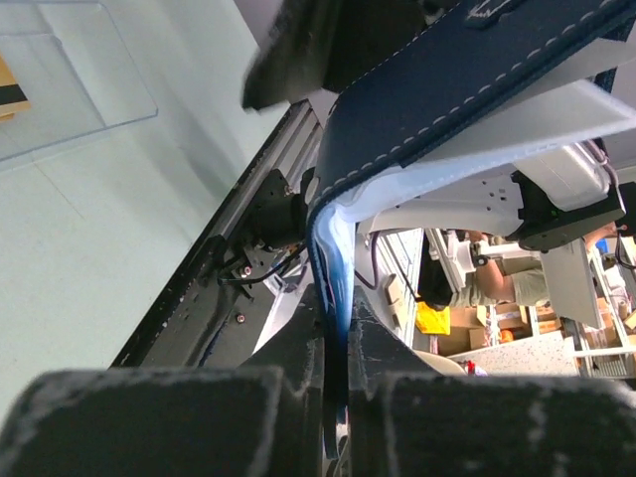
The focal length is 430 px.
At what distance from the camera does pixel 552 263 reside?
1.01 metres

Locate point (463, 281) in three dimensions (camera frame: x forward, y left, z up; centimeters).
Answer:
(149.2, -51.9, -15.4)

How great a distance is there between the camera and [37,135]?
34.7 cm

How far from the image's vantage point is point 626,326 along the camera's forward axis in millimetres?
3642

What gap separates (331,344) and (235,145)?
0.51 metres

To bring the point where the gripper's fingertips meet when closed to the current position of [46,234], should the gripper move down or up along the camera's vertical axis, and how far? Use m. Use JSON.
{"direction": "up", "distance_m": 0.023}

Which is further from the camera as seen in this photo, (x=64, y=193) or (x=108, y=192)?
(x=108, y=192)

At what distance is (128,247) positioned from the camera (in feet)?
1.31

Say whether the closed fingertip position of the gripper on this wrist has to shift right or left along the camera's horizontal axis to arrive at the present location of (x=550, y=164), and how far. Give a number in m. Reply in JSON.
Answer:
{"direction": "right", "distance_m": 0.216}

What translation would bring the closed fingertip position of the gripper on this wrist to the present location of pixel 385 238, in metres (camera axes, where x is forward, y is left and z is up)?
(0.830, -0.148, 0.018)

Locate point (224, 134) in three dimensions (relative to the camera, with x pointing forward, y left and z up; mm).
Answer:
(554, 119, 133)

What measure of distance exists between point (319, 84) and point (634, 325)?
451.1cm

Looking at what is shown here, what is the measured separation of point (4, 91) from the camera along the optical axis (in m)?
0.32

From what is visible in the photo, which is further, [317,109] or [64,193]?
[317,109]

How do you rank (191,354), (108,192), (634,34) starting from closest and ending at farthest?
(108,192)
(191,354)
(634,34)

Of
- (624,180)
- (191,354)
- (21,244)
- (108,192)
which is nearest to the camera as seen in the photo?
(21,244)

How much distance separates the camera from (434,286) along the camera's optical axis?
156.3cm

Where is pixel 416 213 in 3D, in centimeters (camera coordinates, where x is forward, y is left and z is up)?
(48.6, -11.4, 2.9)

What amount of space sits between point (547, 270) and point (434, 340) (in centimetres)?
306.4

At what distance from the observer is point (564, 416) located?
1.21 inches

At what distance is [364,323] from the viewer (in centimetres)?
10.4

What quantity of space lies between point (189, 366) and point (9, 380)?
15.4cm

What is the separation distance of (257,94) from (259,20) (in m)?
0.59

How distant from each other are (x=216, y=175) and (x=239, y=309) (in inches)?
6.43

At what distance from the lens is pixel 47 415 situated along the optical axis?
33 mm

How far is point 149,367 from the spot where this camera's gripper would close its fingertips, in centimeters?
29.9

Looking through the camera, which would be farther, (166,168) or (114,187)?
(166,168)
